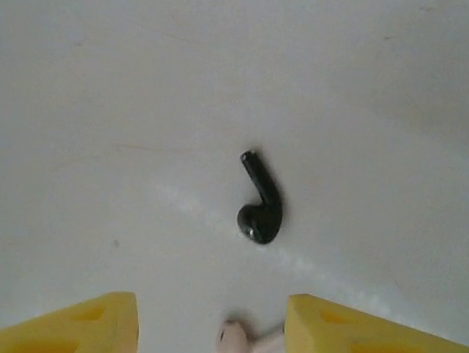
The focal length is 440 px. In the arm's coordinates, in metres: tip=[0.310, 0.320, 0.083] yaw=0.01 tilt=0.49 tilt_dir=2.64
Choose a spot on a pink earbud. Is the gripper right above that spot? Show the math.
Pink earbud: at (233, 343)
Going straight down, the gripper lands at: (292, 213)
Offset right in the image ≈ -0.019 m
Offset up in the image ≈ -0.055 m
Image right, in the arm's axes = (cos(yaw), sin(yaw)) = (cos(0.01), sin(0.01)) = (1.000, 0.010)
Image up, in the arm's axes = (-sin(yaw), cos(yaw)) = (-0.010, 1.000)
Move = offset right × image right + offset up × image up = -0.019 × (1.000, 0.010) + (-0.055) × (-0.010, 1.000) = (-0.018, -0.055) m
New position = tip + move = (0.310, 0.320) + (-0.018, -0.055) = (0.292, 0.265) m
Length of the move = √((-0.018)² + (-0.055)²) = 0.058 m
Lined up (within 0.02 m)? 0.058 ≥ 0.02, so no
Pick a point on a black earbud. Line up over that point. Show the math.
Black earbud: at (267, 216)
Going straight down, the gripper lands at: (292, 213)
Offset right in the image ≈ -0.007 m
Offset up in the image ≈ 0.000 m
Image right, in the arm's axes = (cos(yaw), sin(yaw)) = (cos(0.01), sin(0.01)) = (1.000, 0.010)
Image up, in the arm's axes = (-sin(yaw), cos(yaw)) = (-0.010, 1.000)
Move = offset right × image right + offset up × image up = -0.007 × (1.000, 0.010) + 0.000 × (-0.010, 1.000) = (-0.007, 0.000) m
New position = tip + move = (0.310, 0.320) + (-0.007, 0.000) = (0.303, 0.320) m
Length of the move = √((-0.007)² + 0.000²) = 0.007 m
Lined up before the move (within 0.02 m)? 0.007 < 0.02, so yes
